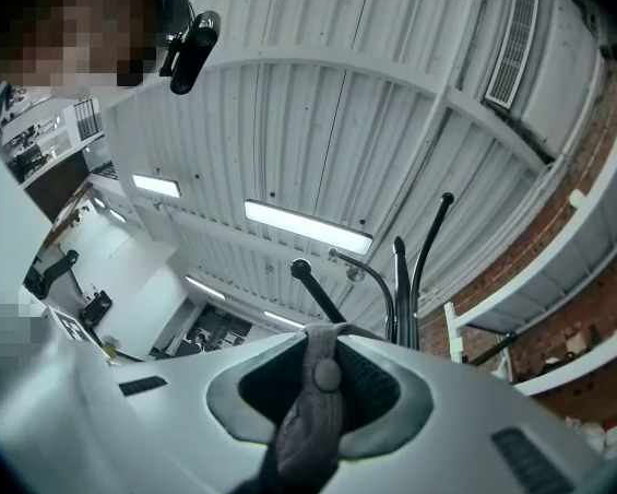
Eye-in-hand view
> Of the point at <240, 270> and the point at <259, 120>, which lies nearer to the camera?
point at <259, 120>
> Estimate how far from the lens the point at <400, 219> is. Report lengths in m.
1.47
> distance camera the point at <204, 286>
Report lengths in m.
3.37
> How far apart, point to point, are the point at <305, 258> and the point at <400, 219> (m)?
1.21
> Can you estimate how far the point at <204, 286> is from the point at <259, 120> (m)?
3.47
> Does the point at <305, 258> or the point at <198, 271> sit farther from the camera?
point at <198, 271>
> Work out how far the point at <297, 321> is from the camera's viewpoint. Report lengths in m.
3.18
